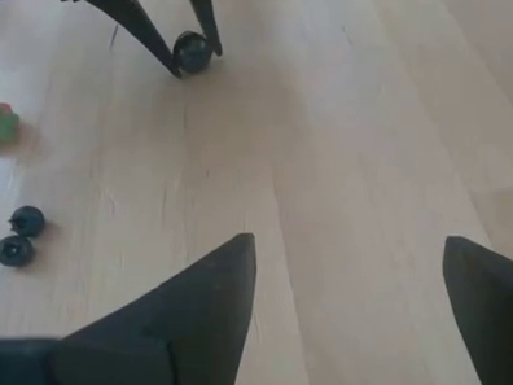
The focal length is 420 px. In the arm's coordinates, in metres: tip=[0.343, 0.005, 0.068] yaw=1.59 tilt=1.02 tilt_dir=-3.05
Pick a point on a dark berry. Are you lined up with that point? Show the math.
Dark berry: at (13, 250)
Going straight down, the gripper lands at: (363, 352)
Error right in the picture ≈ -0.167 m
Error up in the picture ≈ 0.049 m
Picture right, in the arm's axes = (cos(yaw), sin(yaw)) = (cos(1.59), sin(1.59)) = (-0.019, 1.000)
Picture up, in the arm's axes = (-sin(yaw), cos(yaw)) = (-1.000, -0.019)
Move = error right × picture right + error up × picture up = -0.167 × (-0.019, 1.000) + 0.049 × (-1.000, -0.019) = (-0.046, -0.168) m
New position = tip + move = (0.343, 0.005) + (-0.046, -0.168) = (0.297, -0.163) m
Length of the move = √((-0.046)² + (-0.168)²) = 0.174 m
Lined up (within 0.02 m)? 0.174 ≥ 0.02, so no
